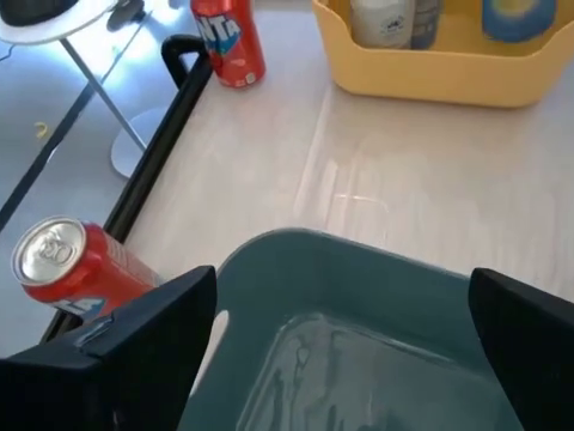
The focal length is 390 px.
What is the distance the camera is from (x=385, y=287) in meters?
0.267

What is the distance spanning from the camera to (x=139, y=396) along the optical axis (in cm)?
7.0

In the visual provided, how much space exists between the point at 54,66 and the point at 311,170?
8.087 ft

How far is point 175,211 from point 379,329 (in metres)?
0.251

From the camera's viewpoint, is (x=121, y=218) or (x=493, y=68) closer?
(x=493, y=68)

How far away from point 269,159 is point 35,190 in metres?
1.752

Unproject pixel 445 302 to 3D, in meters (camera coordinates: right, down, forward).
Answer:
(0.103, 0.056, 0.246)

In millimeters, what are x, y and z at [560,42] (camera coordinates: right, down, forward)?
(242, -153, 334)

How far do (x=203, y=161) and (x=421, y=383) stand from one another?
32.8cm

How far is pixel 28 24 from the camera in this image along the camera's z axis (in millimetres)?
1148

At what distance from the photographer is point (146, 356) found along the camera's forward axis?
0.072 m

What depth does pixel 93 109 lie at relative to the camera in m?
2.022

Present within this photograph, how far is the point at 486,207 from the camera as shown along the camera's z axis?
372 millimetres

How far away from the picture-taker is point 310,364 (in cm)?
32.3

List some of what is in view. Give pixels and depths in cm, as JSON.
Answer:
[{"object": "dark frame rail", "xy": [154, 156], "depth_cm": 46.6}]

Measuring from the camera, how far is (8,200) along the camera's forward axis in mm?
1782

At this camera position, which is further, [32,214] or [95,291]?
[32,214]

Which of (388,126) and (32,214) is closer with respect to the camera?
(388,126)
